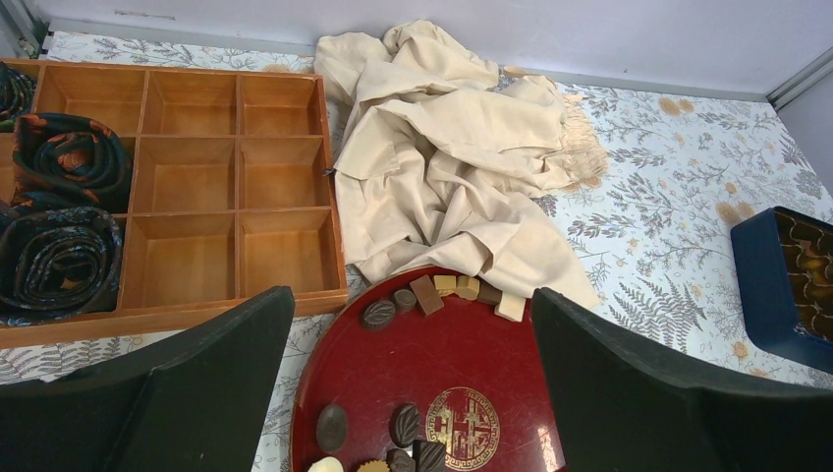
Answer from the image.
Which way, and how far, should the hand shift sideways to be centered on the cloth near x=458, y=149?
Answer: Right by 4.3 cm
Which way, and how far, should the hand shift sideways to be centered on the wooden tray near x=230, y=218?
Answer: Left by 16.6 cm
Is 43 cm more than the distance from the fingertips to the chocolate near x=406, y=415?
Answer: Yes
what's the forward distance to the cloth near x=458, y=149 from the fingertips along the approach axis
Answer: Approx. 27.7 cm
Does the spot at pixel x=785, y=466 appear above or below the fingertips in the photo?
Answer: Below
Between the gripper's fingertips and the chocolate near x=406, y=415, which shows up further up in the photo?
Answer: The gripper's fingertips
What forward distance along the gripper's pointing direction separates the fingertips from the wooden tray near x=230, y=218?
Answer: Approx. 17.4 cm
